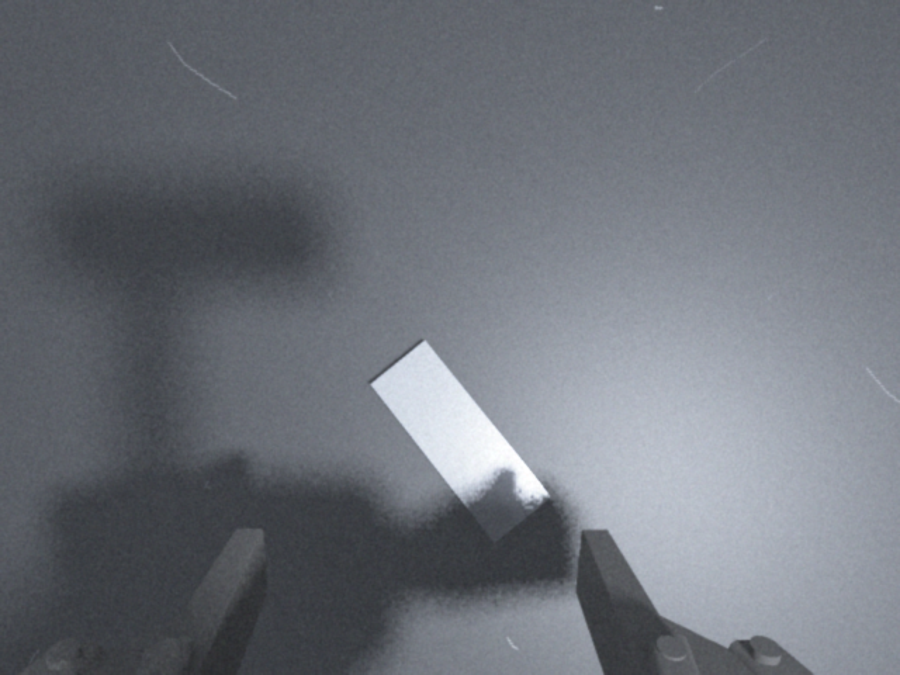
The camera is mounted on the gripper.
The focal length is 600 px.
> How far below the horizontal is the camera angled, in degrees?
Roughly 84°.
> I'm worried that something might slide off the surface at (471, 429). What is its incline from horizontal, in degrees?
Roughly 0°.
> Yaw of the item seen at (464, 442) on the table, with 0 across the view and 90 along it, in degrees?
Roughly 51°.
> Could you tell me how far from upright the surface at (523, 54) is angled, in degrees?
Roughly 90°.
